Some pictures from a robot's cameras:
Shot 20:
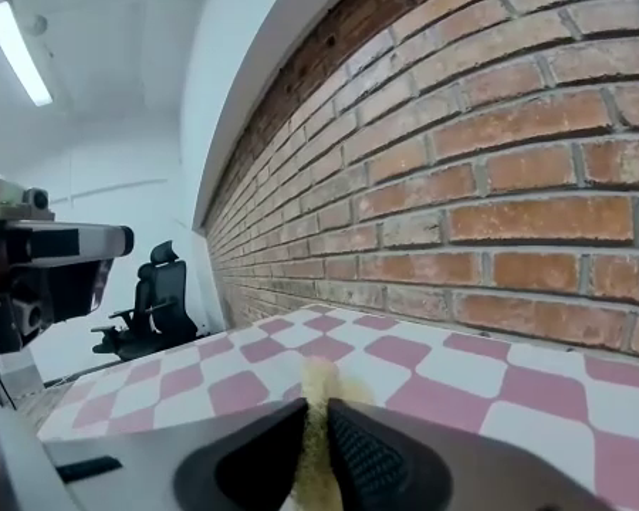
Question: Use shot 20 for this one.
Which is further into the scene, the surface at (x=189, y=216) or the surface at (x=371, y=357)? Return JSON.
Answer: {"value": "surface at (x=189, y=216)"}

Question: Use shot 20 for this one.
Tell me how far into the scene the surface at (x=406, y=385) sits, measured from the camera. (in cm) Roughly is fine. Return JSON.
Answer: {"value_cm": 18}

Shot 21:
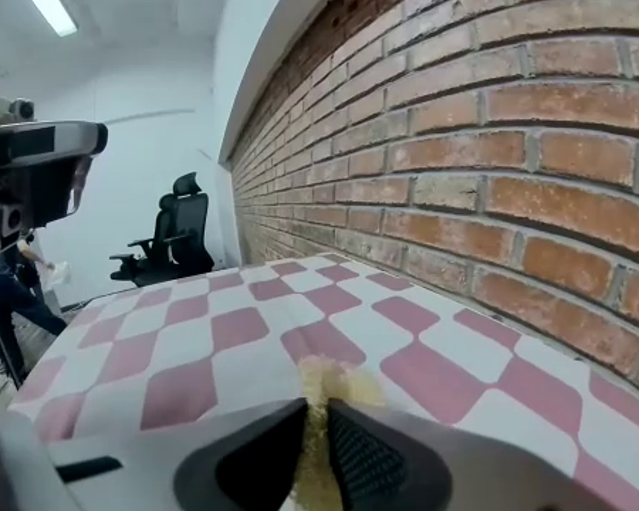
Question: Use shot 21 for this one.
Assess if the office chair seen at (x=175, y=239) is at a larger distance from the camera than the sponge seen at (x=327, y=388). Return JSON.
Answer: {"value": true}

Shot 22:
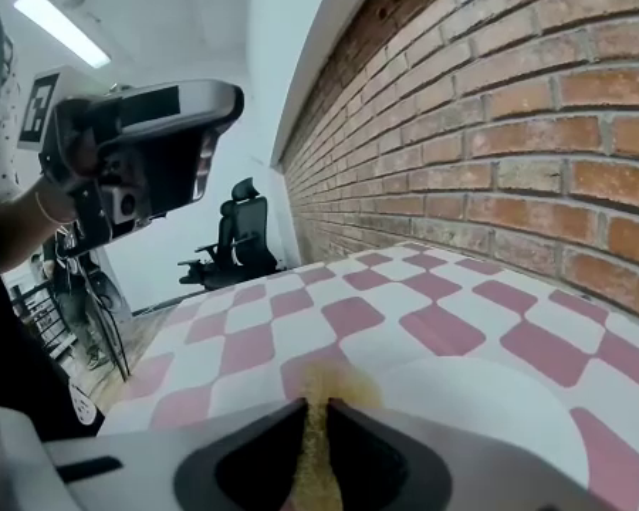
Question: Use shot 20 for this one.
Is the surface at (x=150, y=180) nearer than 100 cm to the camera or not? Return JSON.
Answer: {"value": false}

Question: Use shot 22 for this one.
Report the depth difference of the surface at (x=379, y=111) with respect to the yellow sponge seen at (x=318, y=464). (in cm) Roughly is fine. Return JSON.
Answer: {"value_cm": 50}

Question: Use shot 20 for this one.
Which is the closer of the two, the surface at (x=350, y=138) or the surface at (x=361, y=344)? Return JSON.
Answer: {"value": "surface at (x=361, y=344)"}

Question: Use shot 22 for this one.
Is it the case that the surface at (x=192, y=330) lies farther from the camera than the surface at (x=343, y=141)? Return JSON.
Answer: {"value": false}

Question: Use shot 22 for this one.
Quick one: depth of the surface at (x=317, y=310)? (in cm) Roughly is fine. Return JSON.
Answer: {"value_cm": 29}

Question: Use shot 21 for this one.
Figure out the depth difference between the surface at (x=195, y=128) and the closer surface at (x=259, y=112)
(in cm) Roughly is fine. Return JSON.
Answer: {"value_cm": 113}

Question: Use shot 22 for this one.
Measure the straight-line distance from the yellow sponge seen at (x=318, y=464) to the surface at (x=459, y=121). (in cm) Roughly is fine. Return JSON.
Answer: {"value_cm": 53}

